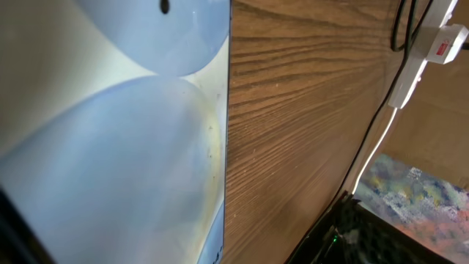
The gap from the gripper tips to the phone located at (114, 65) is around 0.07 m.
